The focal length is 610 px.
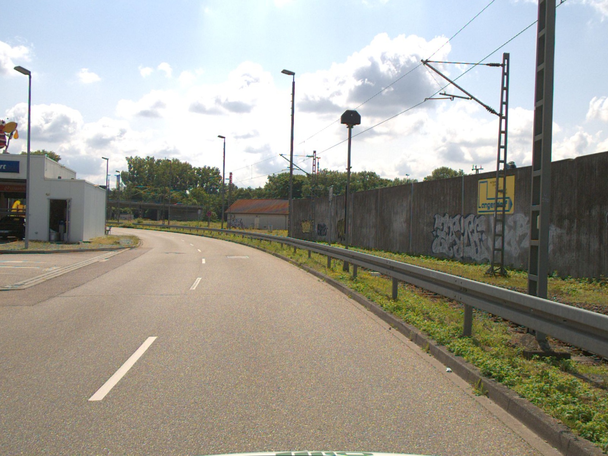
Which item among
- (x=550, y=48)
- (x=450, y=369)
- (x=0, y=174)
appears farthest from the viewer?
(x=0, y=174)

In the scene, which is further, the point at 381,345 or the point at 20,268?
the point at 20,268

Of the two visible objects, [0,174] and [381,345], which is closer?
[381,345]

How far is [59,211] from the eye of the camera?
37.9m

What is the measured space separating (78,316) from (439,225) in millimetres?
24733

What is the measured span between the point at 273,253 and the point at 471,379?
24156 mm

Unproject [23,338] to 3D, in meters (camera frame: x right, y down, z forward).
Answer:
(-3.75, 1.41, 8.14)

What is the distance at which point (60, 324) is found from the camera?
9.32 metres

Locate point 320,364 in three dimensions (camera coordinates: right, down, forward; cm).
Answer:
(18, 144, 677)

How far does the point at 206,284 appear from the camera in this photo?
15518mm

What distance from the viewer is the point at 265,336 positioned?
27.7 feet

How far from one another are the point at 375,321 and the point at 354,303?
228 centimetres

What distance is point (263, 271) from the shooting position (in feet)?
64.3

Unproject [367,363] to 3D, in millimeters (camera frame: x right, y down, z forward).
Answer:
(700, 1432, 6807)

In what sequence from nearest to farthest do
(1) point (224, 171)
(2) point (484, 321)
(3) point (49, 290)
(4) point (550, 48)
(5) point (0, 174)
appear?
(4) point (550, 48) → (2) point (484, 321) → (3) point (49, 290) → (5) point (0, 174) → (1) point (224, 171)

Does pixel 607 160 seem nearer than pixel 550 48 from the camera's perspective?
No

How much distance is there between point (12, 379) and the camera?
5964 mm

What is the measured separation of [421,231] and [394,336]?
26345 mm

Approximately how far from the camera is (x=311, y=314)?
34.5ft

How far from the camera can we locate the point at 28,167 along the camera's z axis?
86.8ft

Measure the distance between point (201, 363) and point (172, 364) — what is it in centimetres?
32

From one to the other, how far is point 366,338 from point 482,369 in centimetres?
250

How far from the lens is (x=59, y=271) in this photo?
18813mm
